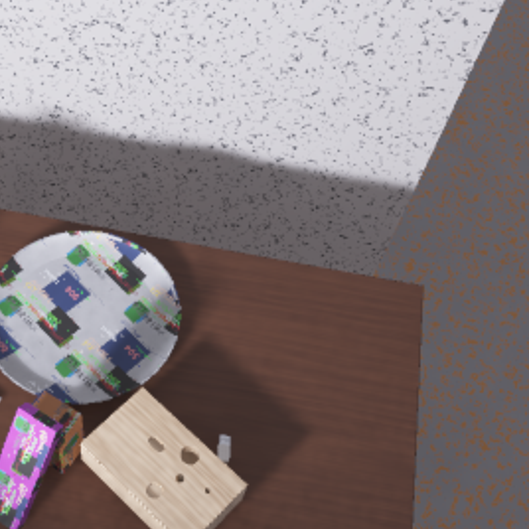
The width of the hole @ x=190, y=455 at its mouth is 2.3cm.
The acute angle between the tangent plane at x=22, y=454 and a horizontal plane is 53 deg.
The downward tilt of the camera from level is 56 deg.
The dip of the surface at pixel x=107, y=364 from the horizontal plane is 0 deg.
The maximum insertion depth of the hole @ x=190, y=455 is 1.9cm.
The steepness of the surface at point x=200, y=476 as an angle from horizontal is 0 deg.
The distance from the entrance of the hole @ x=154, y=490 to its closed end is 0.4cm.
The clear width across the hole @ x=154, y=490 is 1.8cm.
